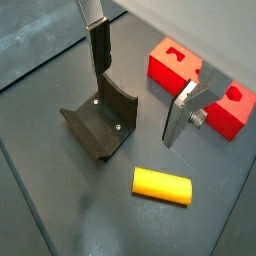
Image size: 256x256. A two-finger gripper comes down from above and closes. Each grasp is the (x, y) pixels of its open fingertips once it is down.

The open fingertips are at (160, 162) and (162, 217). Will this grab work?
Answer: Yes

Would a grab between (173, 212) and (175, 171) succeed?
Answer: Yes

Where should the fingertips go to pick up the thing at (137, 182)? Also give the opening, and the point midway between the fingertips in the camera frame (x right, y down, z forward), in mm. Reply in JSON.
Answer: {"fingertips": [[159, 208], [161, 169]], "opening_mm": 55, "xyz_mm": [64, 81, 282]}

